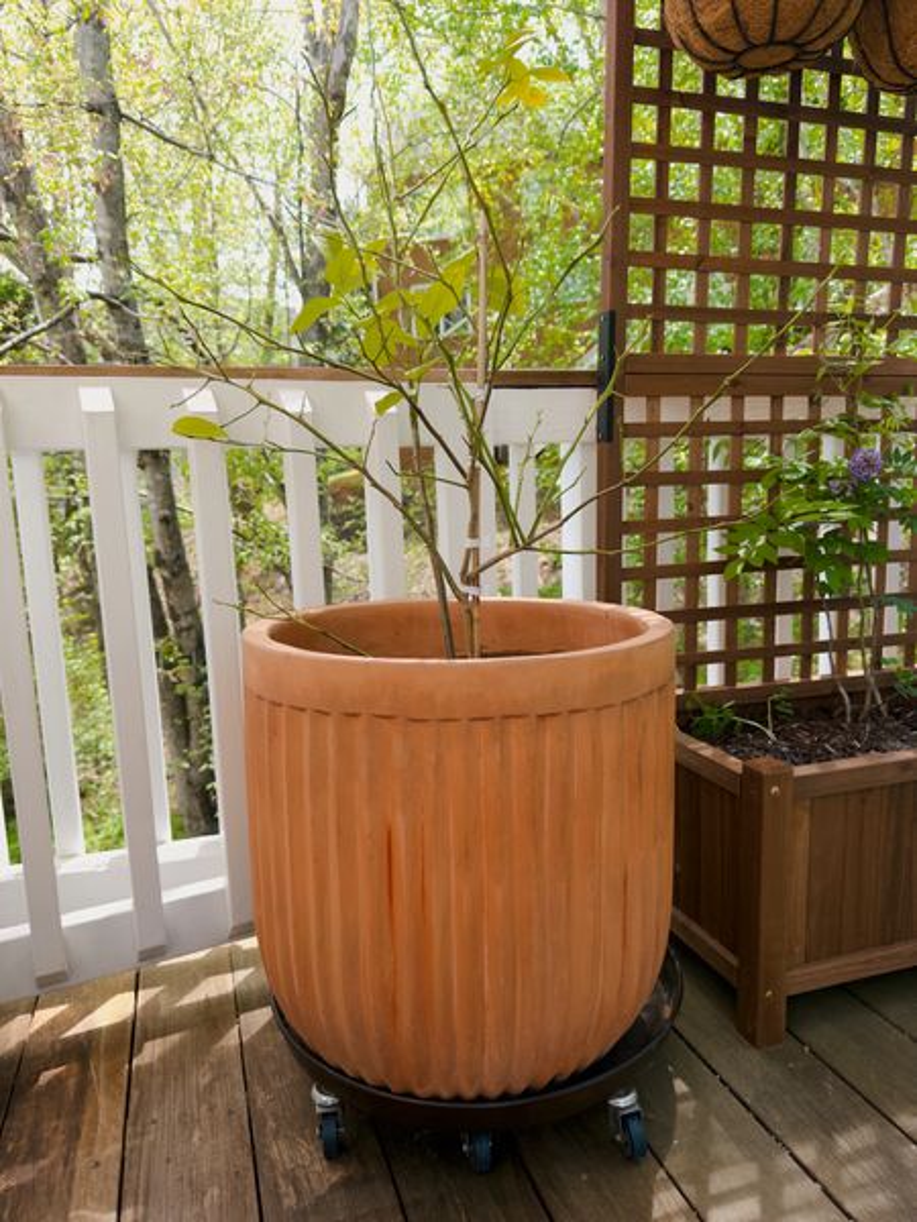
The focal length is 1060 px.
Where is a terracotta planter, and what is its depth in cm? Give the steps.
Position in the image: (461, 836)
Endpoints: (453, 1096), (490, 603)
Size in the image = sqrt((490 - 453)**2 + (1096 - 603)**2) = 494 px
Physical size ~ 52.5 cm
Distance = focal length * physical size / size in the image = 1060 * 52.5 / 494 = 112.7 cm
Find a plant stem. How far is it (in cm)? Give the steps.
Position in the image: (475, 467)
Endpoints: (471, 654), (483, 214)
Size in the image = sqrt((483 - 471)**2 + (654 - 214)**2) = 440 px
Physical size ~ 53.3 cm
Distance = focal length * physical size / size in the image = 1060 * 53.3 / 440 = 128.4 cm
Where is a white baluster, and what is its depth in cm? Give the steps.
Position in the image: (125, 656)
Endpoints: (100, 387), (153, 954)
Size in the image = sqrt((153 - 100)**2 + (954 - 387)**2) = 569 px
Physical size ~ 81.5 cm
Distance = focal length * physical size / size in the image = 1060 * 81.5 / 569 = 151.8 cm
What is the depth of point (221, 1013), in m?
1.550
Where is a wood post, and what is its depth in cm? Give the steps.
Position in the image: (763, 899)
Endpoints: (761, 1045), (765, 760)
Size in the image = sqrt((765 - 761)**2 + (1045 - 760)**2) = 285 px
Physical size ~ 38.2 cm
Distance = focal length * physical size / size in the image = 1060 * 38.2 / 285 = 142.1 cm
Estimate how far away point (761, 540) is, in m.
1.656
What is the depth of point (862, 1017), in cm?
149.6
